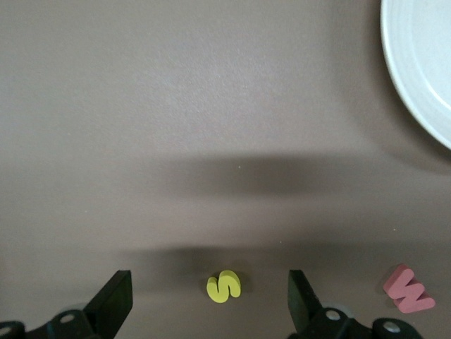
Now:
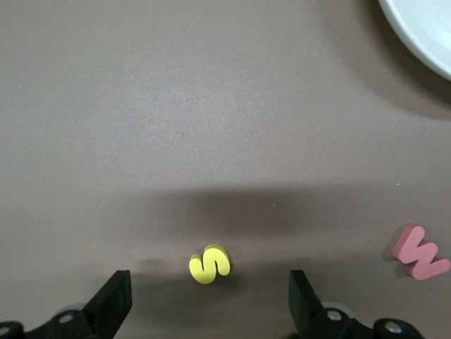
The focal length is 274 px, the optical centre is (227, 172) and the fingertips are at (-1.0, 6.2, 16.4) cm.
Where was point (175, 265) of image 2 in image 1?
[195, 285]
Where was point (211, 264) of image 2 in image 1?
[225, 288]
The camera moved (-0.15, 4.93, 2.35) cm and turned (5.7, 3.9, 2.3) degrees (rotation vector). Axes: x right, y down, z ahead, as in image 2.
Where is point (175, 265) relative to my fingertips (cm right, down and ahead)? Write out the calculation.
In image 1: (195, 285)
Lens distortion: small
With the camera's turn undone = (195, 285) rotated by (-5.7, -3.9, -2.3) degrees = (179, 321)
Disparity in y = 321 - 265 = 56 px
Pixels from centre = 321 - 172 = 149 px
Depth = (focal length * move down - pixels from centre * move ahead) / disparity = (274 * 4.93 - 149 * 2.35) / 56 = (1350.82 - 350.15) / 56 = 1000.67 / 56 = 17.9 cm
Right of the camera = (x - centre x) * depth / focal length = (175 - 227) * 17.9 / 274 = -3.4 cm
Down from the camera = (y - centre y) * depth / focal length = (265 - 172) * 17.9 / 274 = 6.1 cm
Offset = (right, down, depth) - fingertips = (-3.4, 6.1, 17.9) - (-1.0, 6.2, 16.4) = (-2.4, -0.1, 1.5) cm
If I closed now, would that point be between the fingertips? maybe
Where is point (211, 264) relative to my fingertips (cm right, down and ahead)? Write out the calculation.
In image 1: (225, 288)
Lens distortion: small
With the camera's turn undone = (225, 288) rotated by (-5.7, -3.9, -2.3) degrees = (211, 322)
Disparity in y = 322 - 264 = 58 px
Pixels from centre = 322 - 172 = 150 px
Depth = (focal length * move down - pixels from centre * move ahead) / disparity = (274 * 4.93 - 150 * 2.35) / 58 = (1350.82 - 352.5) / 58 = 998.32 / 58 = 17.2 cm
Right of the camera = (x - centre x) * depth / focal length = (211 - 227) * 17.2 / 274 = -1.0 cm
Down from the camera = (y - centre y) * depth / focal length = (264 - 172) * 17.2 / 274 = 5.8 cm
Offset = (right, down, depth) - fingertips = (-1.0, 5.8, 17.2) - (-1.0, 6.2, 16.4) = (0.0, -0.4, 0.8) cm
If I closed now, would that point be between the fingertips? maybe
